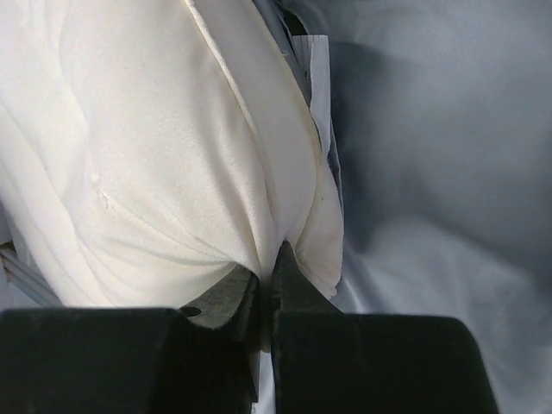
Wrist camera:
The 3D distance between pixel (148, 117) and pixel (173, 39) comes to 33 millimetres.
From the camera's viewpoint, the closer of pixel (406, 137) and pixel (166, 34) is pixel (166, 34).
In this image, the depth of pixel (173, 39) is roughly 134 millimetres.
